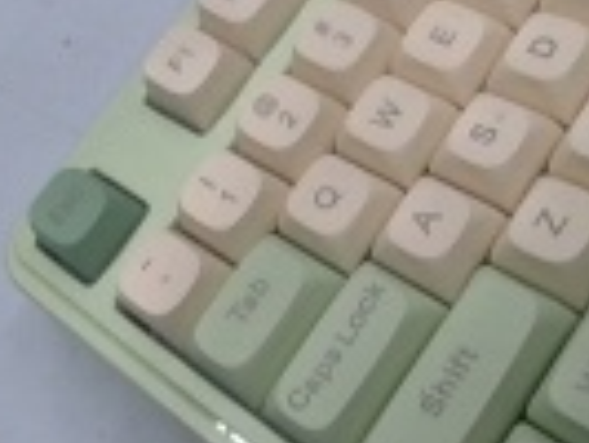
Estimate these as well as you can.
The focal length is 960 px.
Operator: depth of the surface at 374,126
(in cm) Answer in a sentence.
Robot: It's 17.5 centimetres away.
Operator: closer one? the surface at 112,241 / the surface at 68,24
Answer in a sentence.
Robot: The surface at 112,241 is nearer.
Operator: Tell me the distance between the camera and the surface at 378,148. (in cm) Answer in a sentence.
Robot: It's 17.3 centimetres away.
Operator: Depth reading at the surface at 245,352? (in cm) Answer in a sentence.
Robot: Its depth is about 16.6 centimetres.
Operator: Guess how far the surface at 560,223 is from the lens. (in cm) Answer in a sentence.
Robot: It's about 15.4 centimetres away.
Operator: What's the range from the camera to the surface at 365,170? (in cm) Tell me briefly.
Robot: Around 17.4 centimetres.
